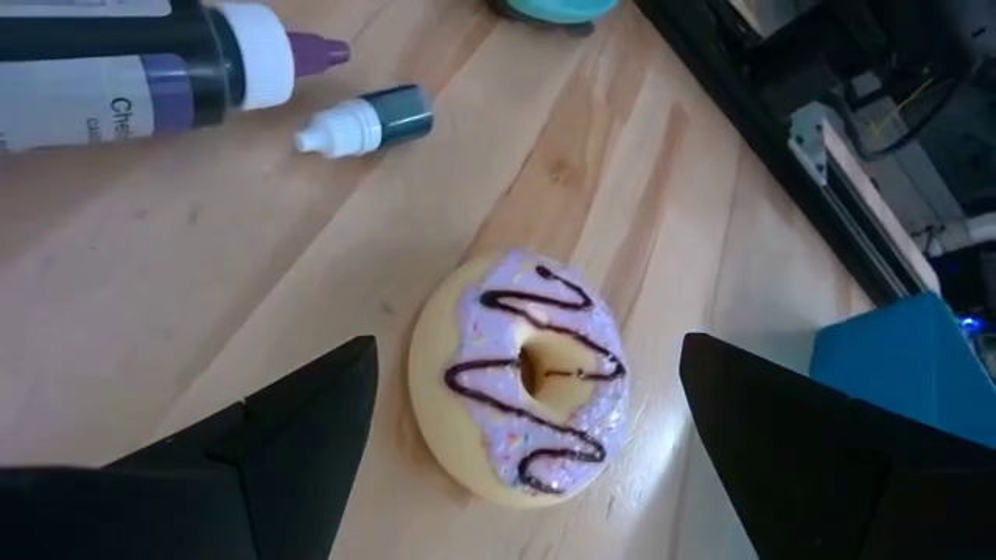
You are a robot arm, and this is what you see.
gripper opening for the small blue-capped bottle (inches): 0.7
